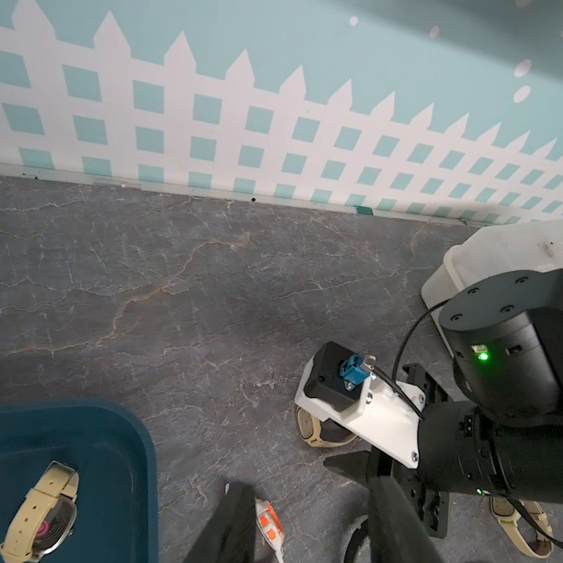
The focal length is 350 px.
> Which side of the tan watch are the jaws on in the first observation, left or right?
right
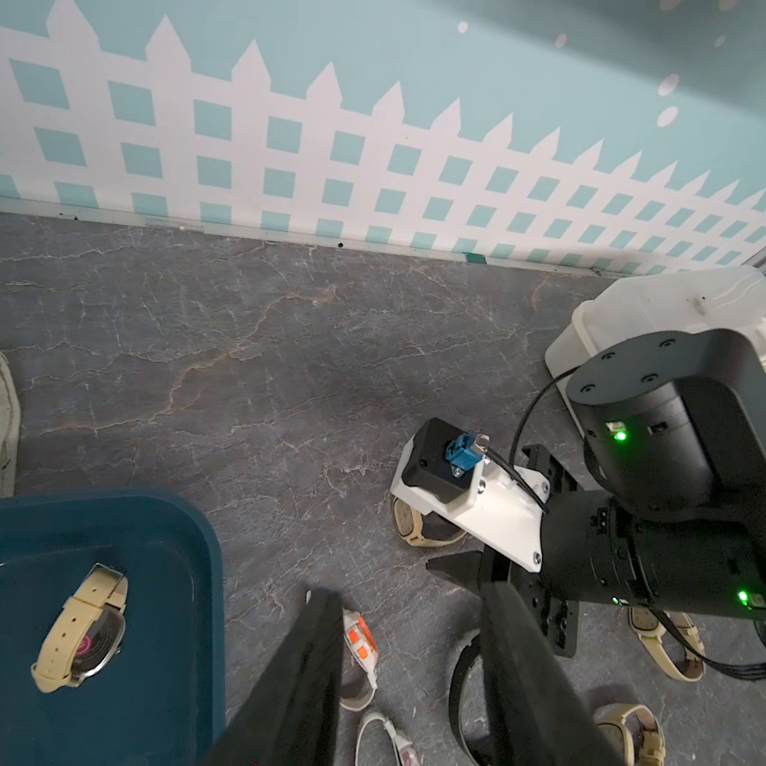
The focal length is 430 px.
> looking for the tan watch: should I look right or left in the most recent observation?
left
